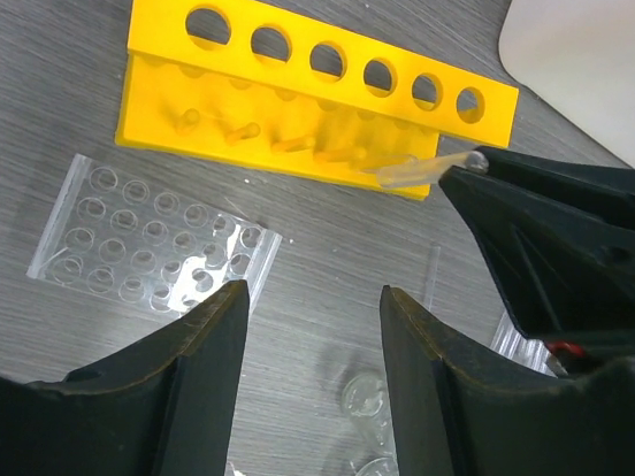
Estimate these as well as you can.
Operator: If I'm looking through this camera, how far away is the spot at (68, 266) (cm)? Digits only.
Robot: 29
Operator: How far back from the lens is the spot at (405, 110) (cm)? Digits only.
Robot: 26
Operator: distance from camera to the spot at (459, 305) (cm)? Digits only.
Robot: 41
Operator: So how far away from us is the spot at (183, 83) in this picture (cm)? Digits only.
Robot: 29
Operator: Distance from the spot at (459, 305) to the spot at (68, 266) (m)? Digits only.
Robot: 0.31
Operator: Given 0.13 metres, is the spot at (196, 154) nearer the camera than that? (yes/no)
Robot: no
